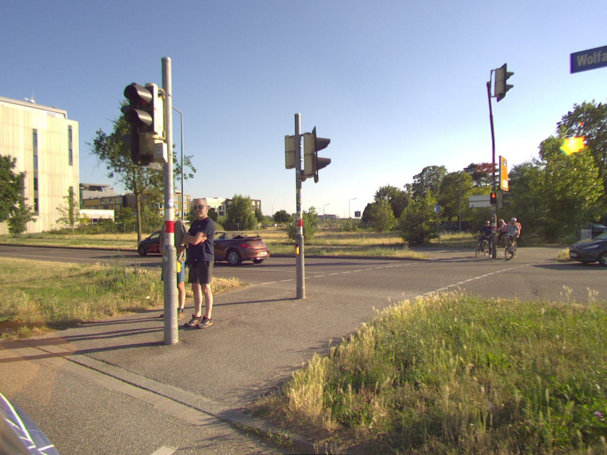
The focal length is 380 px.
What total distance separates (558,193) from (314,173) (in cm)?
2445

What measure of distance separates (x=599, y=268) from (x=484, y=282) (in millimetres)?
5514

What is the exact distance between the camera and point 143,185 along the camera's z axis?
32522 mm

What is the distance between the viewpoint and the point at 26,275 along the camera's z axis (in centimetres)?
989

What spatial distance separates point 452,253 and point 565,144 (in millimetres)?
13513

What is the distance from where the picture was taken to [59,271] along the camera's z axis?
10670mm

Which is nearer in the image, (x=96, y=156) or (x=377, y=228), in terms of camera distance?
(x=96, y=156)

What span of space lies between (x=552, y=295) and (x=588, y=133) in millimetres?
61320

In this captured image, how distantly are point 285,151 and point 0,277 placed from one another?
7863 millimetres

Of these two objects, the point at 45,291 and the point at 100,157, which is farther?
the point at 100,157

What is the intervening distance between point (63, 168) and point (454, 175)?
8174 centimetres

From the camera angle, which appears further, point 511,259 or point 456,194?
point 456,194

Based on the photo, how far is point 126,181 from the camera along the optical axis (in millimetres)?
29498

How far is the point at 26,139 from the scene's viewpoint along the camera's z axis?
7514 cm

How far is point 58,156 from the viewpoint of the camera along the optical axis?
7965 cm

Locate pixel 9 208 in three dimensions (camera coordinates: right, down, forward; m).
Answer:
(-34.87, -2.17, 46.08)

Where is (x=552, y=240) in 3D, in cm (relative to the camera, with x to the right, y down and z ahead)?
(1712, 90, 2543)

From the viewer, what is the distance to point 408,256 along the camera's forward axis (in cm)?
1775

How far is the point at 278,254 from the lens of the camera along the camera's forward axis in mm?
14420

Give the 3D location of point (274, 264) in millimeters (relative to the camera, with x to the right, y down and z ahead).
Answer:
(-1030, 1333, 13916)

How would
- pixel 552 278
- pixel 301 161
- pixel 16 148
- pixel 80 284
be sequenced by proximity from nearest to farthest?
pixel 301 161 → pixel 80 284 → pixel 552 278 → pixel 16 148

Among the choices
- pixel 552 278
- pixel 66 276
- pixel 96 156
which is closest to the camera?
pixel 552 278

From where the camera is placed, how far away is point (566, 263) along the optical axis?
13042 millimetres
